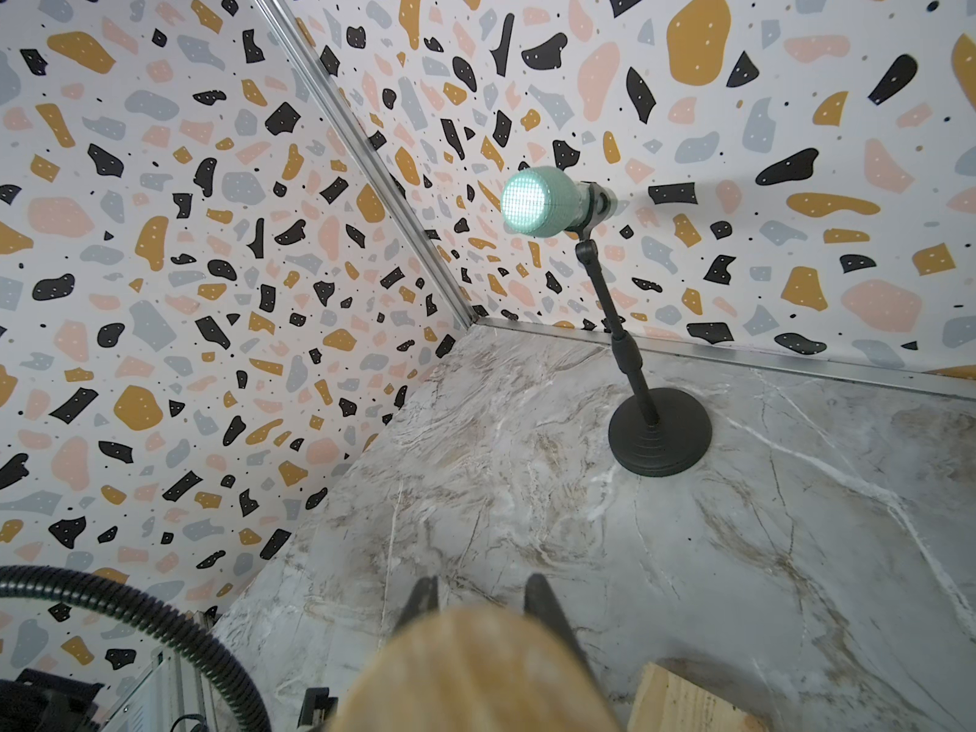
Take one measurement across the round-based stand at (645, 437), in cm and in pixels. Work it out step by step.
Physical span ≈ 11.2 cm
Opposite edges: (612, 449), (707, 416)
Span in pixels = √((707 - 612)² + (449 - 416)²) = 101 px
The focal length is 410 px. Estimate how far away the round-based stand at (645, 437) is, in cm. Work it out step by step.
Depth = focal length · physical span / span in pixels = 410 · 11.2 / 101 = 45.5 cm
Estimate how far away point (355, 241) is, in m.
0.80
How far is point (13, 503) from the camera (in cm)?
56.7
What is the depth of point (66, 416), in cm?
58.9
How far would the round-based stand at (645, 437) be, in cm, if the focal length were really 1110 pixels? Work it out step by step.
Depth = focal length · physical span / span in pixels = 1110 · 11.2 / 101 = 123.1 cm
